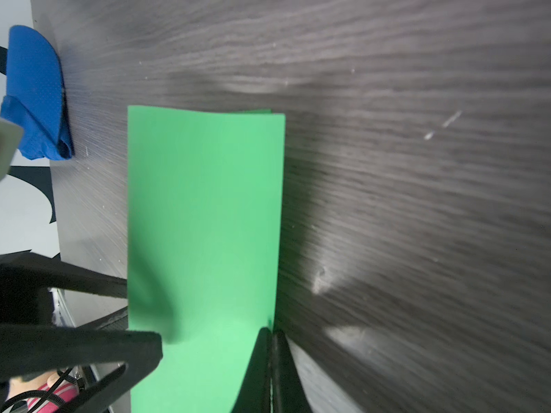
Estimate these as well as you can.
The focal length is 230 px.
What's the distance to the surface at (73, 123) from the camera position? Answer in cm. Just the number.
28.1
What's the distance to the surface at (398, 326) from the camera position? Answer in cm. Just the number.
7.2
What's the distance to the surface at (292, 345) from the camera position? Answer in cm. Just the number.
10.0
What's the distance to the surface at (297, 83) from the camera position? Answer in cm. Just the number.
8.3
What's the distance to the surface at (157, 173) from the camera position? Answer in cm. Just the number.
11.0
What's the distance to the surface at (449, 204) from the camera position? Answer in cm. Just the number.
6.0
